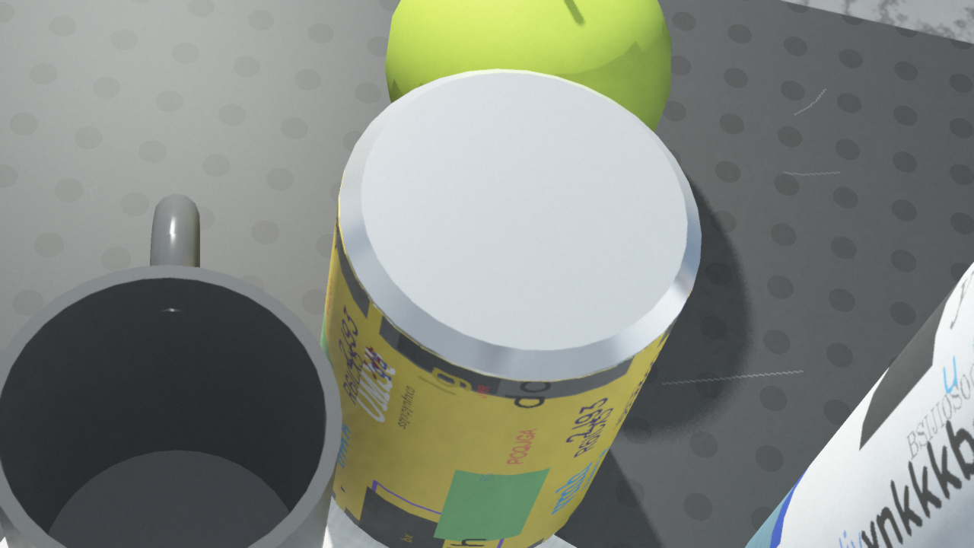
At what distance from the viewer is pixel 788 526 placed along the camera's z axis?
34.4 cm

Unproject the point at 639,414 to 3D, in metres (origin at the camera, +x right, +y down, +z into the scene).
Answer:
(0.041, 0.037, 0.415)

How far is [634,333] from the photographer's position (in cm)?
29.9

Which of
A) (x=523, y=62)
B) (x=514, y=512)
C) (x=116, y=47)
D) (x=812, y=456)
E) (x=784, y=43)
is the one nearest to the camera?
(x=514, y=512)

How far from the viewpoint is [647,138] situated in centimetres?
32.3

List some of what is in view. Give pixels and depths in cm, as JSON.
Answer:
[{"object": "can", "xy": [497, 304], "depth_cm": 29.7}]

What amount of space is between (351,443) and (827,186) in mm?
185

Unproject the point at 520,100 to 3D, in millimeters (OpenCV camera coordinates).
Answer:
(7, -36, 323)

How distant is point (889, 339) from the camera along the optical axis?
0.439 m

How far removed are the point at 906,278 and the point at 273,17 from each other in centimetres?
20.2

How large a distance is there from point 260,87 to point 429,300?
17.6 centimetres

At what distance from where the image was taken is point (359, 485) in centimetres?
36.3

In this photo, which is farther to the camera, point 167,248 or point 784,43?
point 784,43

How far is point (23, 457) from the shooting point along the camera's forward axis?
326mm

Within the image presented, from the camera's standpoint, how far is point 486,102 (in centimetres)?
32.1

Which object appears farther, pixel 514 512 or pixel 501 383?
pixel 514 512

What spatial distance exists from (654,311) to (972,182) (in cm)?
21.0

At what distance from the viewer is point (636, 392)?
33.3cm
